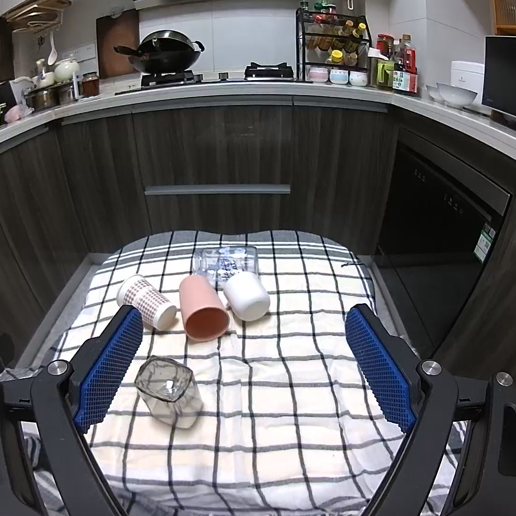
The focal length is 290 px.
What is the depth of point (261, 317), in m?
0.486
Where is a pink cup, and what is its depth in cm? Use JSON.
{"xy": [198, 302], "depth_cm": 42.7}
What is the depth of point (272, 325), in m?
0.471
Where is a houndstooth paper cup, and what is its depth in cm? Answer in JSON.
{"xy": [157, 310], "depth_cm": 43.7}
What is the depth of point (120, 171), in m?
1.088
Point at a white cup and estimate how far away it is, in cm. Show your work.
Pixel: (248, 300)
Edge pixels: (234, 274), (259, 318)
Apparent size = √((259 − 234)² + (318 − 274)²) = 51 px
True size ≈ 8.4 cm
Distance = focal length × true size ÷ apparent size = 290 × 8.4 ÷ 51 = 47.8 cm
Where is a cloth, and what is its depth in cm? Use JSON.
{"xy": [290, 433], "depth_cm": 30.1}
